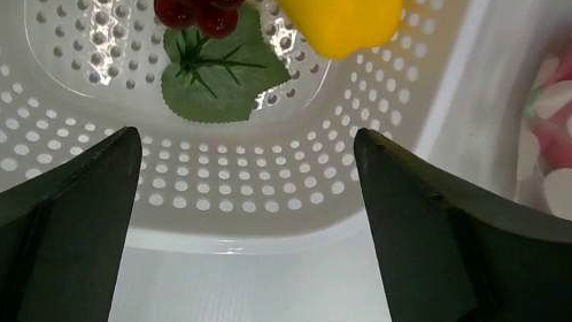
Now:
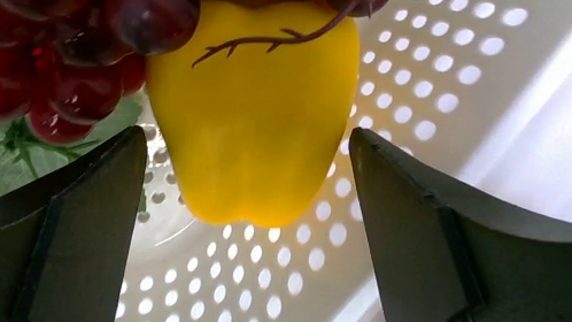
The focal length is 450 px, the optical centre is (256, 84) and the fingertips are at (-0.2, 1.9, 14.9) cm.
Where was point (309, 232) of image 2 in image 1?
[410, 39]
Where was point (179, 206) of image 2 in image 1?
[311, 74]
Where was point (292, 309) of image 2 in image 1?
[416, 89]
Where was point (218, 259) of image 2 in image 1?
[355, 96]
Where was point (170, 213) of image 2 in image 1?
[307, 82]
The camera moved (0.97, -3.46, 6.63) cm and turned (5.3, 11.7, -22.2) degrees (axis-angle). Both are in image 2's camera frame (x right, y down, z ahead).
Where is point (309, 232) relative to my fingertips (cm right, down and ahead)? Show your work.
Same point in image 1: (410, 39)
Lens distortion: small
Without the rotation = (410, 39) rotated by (-5.3, -11.7, 22.2) degrees = (312, 122)
Shift in y = 122 - 232 = -110 px
Pixels from centre = 122 - 84 = 38 px
Depth = (focal length * move down - pixels from centre * move ahead) / shift = (450 * (-3.46) - 38 * 6.63) / (-110) = (-1557 - 251.94) / (-110) = -1808.94 / (-110) = 16.4 cm
Right of the camera = (x - centre x) * depth / focal length = (309 - 256) * 16.4 / 450 = 1.9 cm
Down from the camera = (y - centre y) * depth / focal length = (232 - 84) * 16.4 / 450 = 5.4 cm
From the fingertips = (right, down, depth) - fingertips = (1.9, 5.4, 16.4) - (-0.2, 1.9, 14.9) = (2.1, 3.5, 1.5) cm
Is that point where the fingertips would close? no
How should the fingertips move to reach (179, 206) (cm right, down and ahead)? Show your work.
Same point in image 1: (311, 74)
Lens distortion: small
Without the rotation = (311, 74) rotated by (-5.3, -11.7, 22.2) degrees = (213, 119)
Shift in y = 119 - 206 = -87 px
Pixels from centre = 119 - 84 = 35 px
Depth = (focal length * move down - pixels from centre * move ahead) / shift = (450 * (-3.46) - 35 * 6.63) / (-87) = (-1557 - 232.05) / (-87) = -1789.05 / (-87) = 20.6 cm
Right of the camera = (x - centre x) * depth / focal length = (179 - 256) * 20.6 / 450 = -3.5 cm
Down from the camera = (y - centre y) * depth / focal length = (206 - 84) * 20.6 / 450 = 5.6 cm
From the fingertips = (right, down, depth) - fingertips = (-3.5, 5.6, 20.6) - (-0.2, 1.9, 14.9) = (-3.3, 3.7, 5.7) cm
Is that point where the fingertips would close? no
